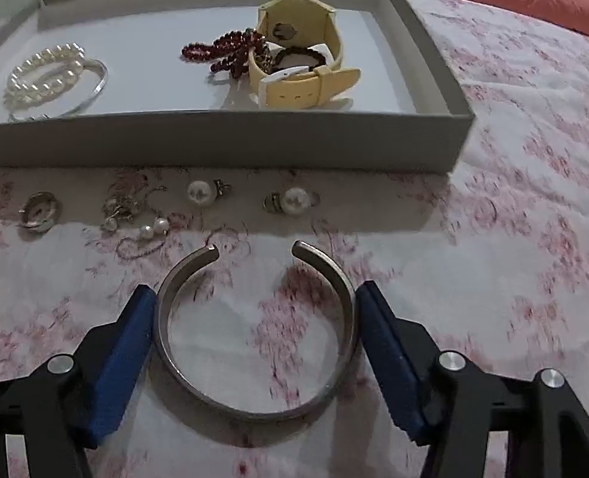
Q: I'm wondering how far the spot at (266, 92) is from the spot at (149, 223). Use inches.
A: About 3.3 inches.
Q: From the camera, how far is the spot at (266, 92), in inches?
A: About 6.6 inches.
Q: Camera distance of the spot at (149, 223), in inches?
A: About 5.7 inches.
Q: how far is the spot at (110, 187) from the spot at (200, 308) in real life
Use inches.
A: About 2.9 inches.
